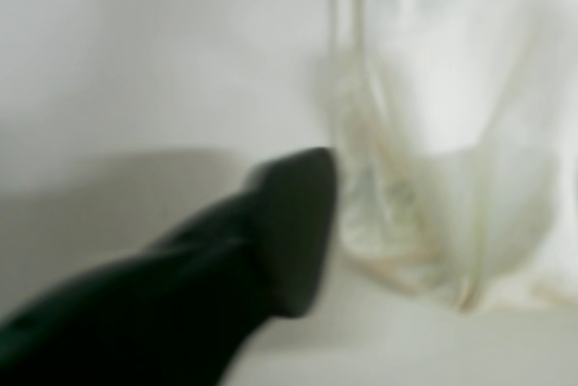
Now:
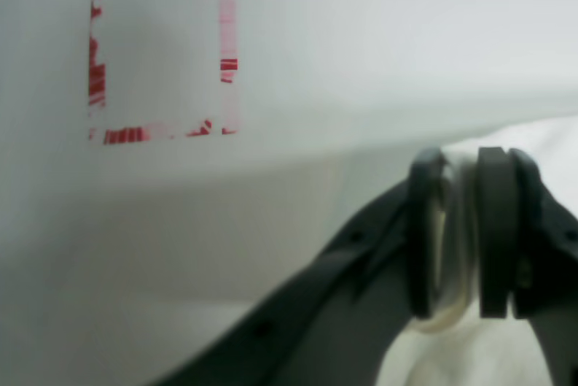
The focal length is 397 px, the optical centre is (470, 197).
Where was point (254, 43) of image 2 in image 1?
out of view
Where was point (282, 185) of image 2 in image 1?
out of view
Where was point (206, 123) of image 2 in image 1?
out of view
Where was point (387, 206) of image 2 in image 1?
on the gripper
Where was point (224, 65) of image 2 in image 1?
out of view
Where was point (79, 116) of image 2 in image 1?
out of view
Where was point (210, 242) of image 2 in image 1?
out of view
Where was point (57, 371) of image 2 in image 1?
out of view
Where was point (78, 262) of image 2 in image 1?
out of view
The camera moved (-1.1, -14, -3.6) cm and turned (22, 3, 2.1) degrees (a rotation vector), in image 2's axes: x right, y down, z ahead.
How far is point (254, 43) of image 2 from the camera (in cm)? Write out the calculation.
In image 1: out of view, so can't triangulate
Depth by eye ≈ 22.7 cm
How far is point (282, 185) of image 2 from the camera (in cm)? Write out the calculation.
In image 1: out of view, so can't triangulate
Depth by eye ≈ 21.5 cm
